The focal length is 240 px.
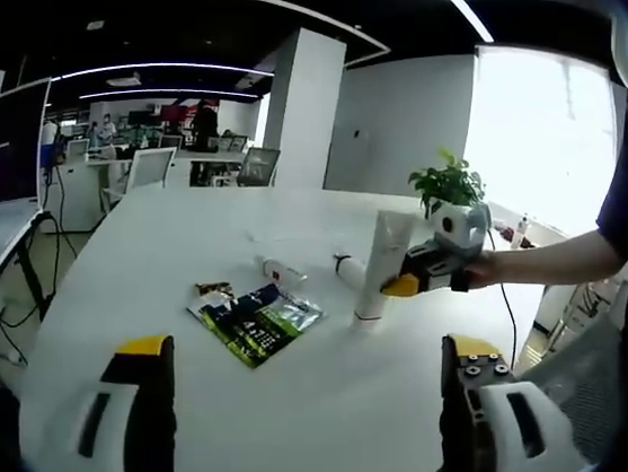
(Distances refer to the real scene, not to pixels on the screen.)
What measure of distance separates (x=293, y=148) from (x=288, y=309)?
2835 mm

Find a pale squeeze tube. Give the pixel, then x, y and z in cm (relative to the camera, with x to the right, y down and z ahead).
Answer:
[378, 265], at (8.0, 3.7, 28.7)

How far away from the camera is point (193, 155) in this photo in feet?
7.758

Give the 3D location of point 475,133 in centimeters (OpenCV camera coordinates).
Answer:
(177.6, -110.7, 199.4)

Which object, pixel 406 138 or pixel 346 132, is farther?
pixel 346 132

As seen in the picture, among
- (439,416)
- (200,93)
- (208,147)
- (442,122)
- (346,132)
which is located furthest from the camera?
(200,93)

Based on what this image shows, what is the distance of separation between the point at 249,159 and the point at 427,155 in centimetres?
207.0

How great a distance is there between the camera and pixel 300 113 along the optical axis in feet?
8.986

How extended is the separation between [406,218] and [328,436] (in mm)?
262

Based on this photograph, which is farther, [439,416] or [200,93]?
[200,93]

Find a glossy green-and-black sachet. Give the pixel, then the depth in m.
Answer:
(253, 317), 0.321 m

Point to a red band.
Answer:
(343, 265)

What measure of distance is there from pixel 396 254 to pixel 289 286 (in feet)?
0.659

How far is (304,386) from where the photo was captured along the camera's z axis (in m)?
0.234

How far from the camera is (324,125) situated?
296.3 centimetres

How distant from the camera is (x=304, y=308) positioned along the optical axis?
36.6 centimetres

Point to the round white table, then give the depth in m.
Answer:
(307, 412), 0.201 m

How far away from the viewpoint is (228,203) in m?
0.822

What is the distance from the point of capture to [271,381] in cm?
23.4

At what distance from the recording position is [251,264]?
1.538 feet

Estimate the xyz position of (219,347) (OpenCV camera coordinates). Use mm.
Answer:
(-120, 142, 263)
